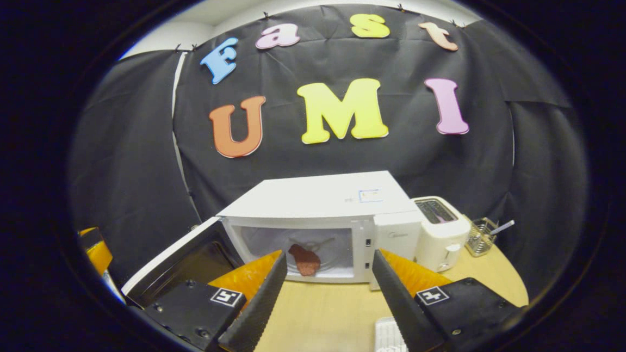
**Question:** Is the distance from the camera to the table at (321, 317) smaller than the distance from the camera to the white toaster at (440, 227)? Yes or no?
**Answer:** Yes

**Question:** Estimate the camera's range to point (307, 128).
**Answer:** The estimated depth of point (307, 128) from the camera is 72.8 centimetres.

**Question:** Is the microwave at (321, 214) in front of point (199, 103), as seen from the camera? Yes or no?
**Answer:** Yes

**Question:** Tell me which of point (215, 101) and point (399, 134) is more distant from the lens.
**Answer:** Between point (215, 101) and point (399, 134), the object deeper in the scene is point (215, 101).

**Question:** What's the depth of point (352, 99) in this frame?
**Answer:** In this image, the depth of point (352, 99) is roughly 66.3 centimetres.

**Question:** Compare the depth of point (450, 263) and point (422, 191). Which is farther?
**Answer:** Comparing point (422, 191) and point (450, 263), the more distant object is point (422, 191).

